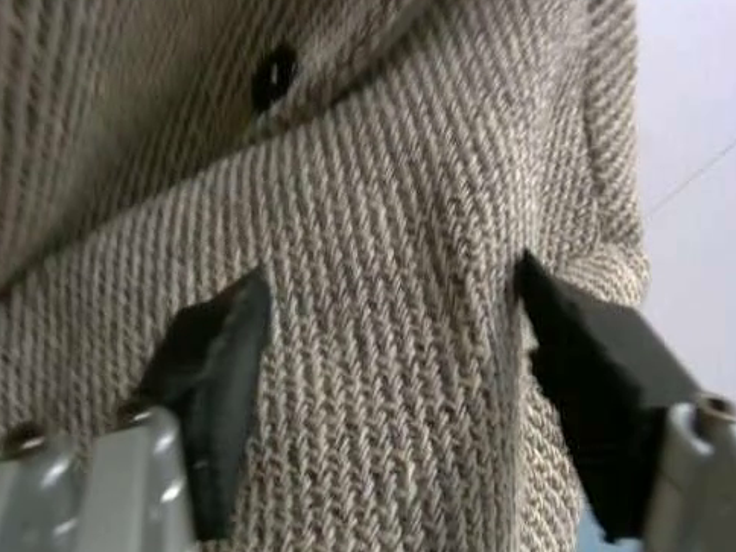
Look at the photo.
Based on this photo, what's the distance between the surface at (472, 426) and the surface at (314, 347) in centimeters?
approx. 4.6 centimetres
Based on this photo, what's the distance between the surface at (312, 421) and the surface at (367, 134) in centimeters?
approx. 6.6 centimetres
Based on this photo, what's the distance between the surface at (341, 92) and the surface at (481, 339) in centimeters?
approx. 7.4 centimetres
